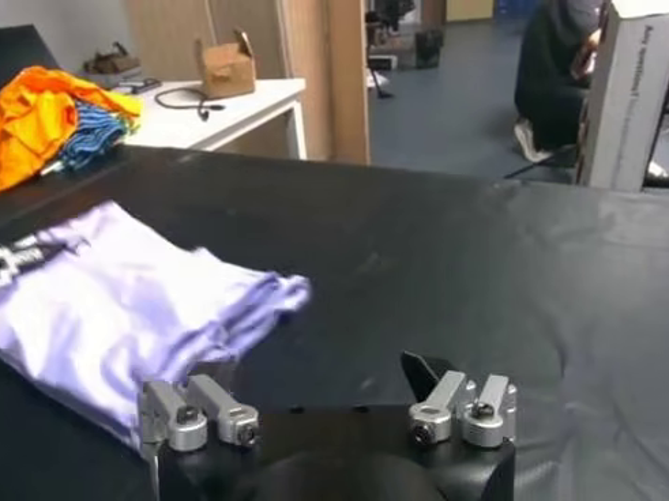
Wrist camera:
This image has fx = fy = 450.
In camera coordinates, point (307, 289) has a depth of 454 millimeters.
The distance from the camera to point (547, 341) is 368 millimeters.
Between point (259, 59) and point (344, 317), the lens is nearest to point (344, 317).
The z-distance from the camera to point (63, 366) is 320 millimeters.
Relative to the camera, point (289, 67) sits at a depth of 2184 millimeters.
